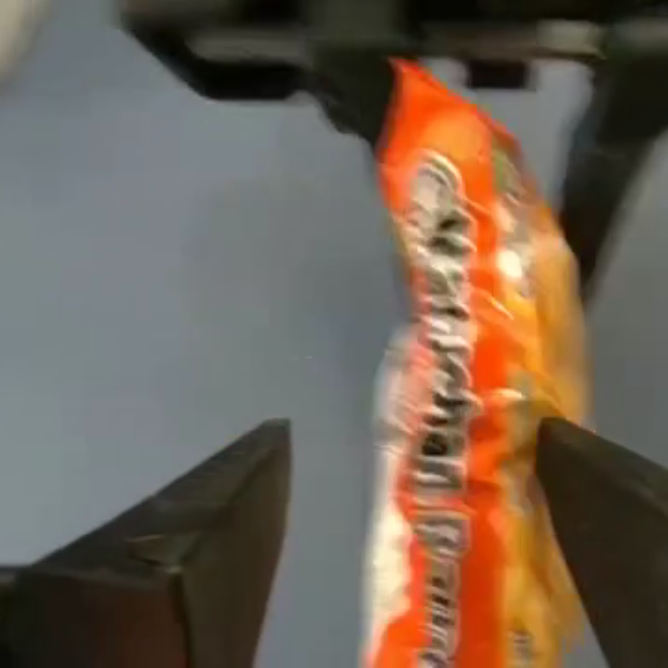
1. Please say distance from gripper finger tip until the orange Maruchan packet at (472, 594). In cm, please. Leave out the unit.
2.7
